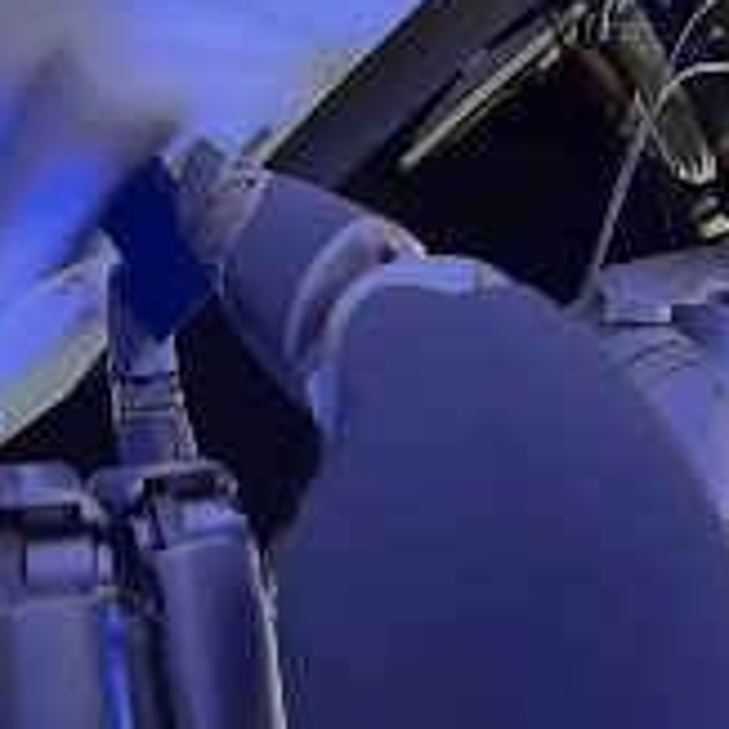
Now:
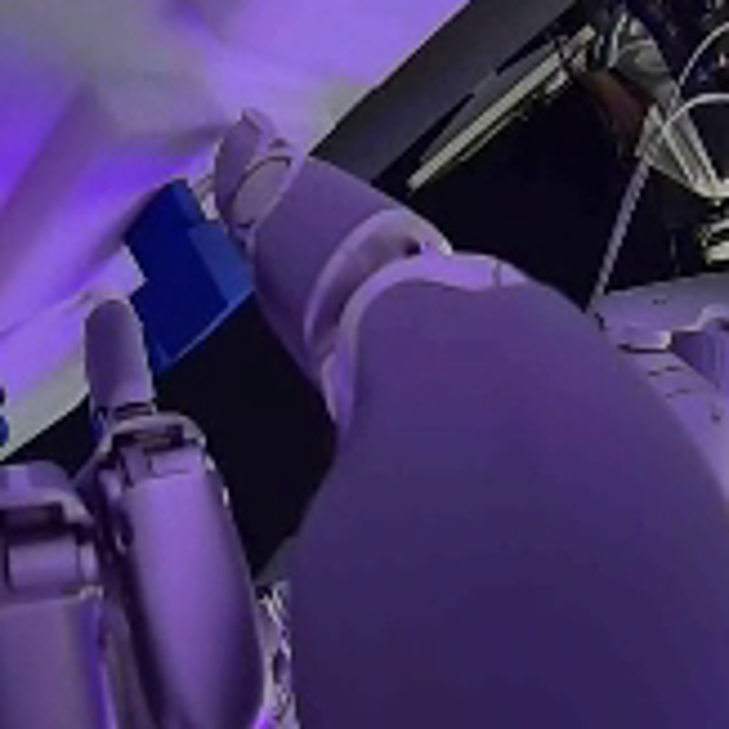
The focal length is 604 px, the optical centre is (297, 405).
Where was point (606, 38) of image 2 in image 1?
[596, 13]
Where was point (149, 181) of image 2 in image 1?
[128, 156]
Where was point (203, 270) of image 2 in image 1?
[186, 254]
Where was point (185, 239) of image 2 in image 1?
[166, 219]
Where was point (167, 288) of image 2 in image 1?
[148, 269]
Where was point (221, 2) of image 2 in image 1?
out of view
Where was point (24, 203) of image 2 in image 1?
[2, 175]
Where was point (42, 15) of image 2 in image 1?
out of view
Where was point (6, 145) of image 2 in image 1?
out of view
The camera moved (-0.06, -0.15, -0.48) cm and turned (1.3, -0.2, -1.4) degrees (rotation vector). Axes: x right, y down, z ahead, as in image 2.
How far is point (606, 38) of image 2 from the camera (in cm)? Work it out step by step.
Match in image 1: (596, 13)
Lens distortion: too large to triangulate
Depth by eye ≈ 114.4 cm
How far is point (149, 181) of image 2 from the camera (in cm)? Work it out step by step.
Match in image 1: (128, 156)
Lens distortion: too large to triangulate
Depth by eye ≈ 12.1 cm
